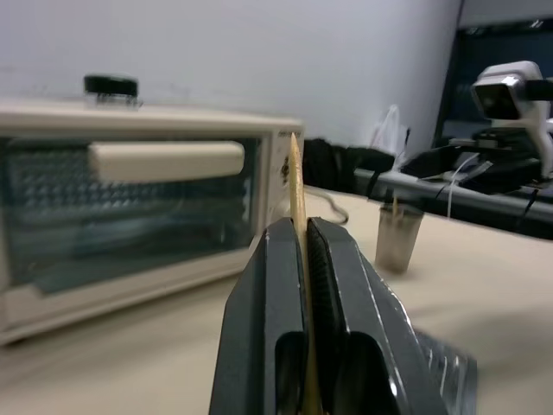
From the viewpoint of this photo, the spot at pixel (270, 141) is 36.9 centimeters away.
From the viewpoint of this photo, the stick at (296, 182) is 11.0 centimeters away.
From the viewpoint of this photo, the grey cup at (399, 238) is 47.1 centimeters away.
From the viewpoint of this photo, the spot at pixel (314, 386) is 6.6 centimeters away.
